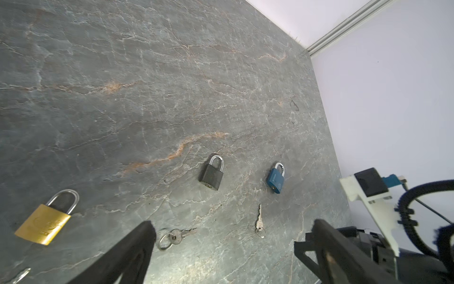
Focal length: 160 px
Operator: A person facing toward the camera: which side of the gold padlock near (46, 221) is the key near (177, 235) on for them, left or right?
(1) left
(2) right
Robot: (1)
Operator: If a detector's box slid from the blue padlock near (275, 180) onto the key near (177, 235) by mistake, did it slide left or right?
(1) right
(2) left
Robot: (2)
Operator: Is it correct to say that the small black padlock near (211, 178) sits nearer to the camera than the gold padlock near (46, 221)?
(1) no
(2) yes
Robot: (1)
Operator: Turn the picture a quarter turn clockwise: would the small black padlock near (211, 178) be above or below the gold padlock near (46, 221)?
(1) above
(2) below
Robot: (2)
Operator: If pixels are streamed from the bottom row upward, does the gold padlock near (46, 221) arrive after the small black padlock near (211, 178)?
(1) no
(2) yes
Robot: (1)
